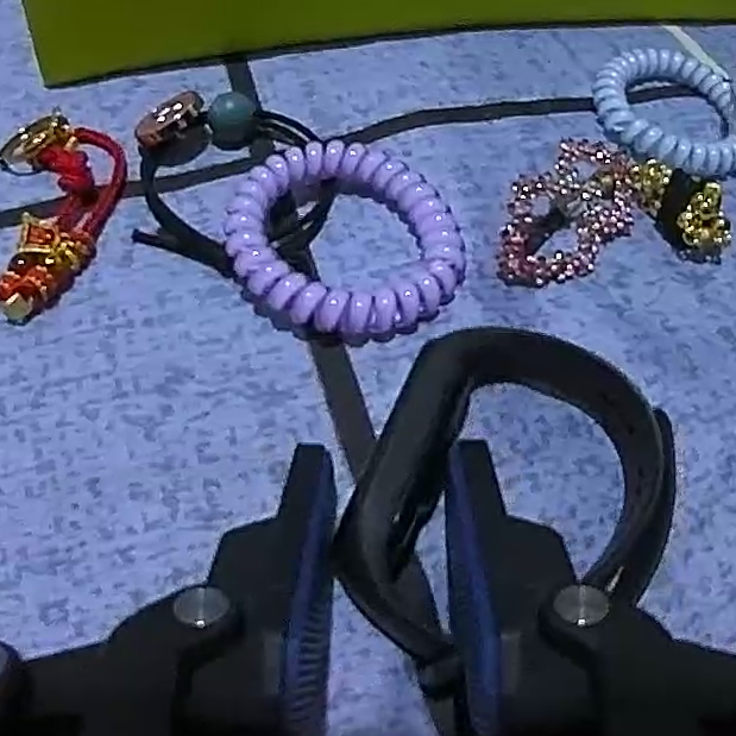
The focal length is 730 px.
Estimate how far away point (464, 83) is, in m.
0.207
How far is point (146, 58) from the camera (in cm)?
20.6
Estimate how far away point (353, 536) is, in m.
0.107
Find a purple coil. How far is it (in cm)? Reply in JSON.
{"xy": [385, 309], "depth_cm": 14.6}
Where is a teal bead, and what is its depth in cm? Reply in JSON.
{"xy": [233, 115], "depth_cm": 18.4}
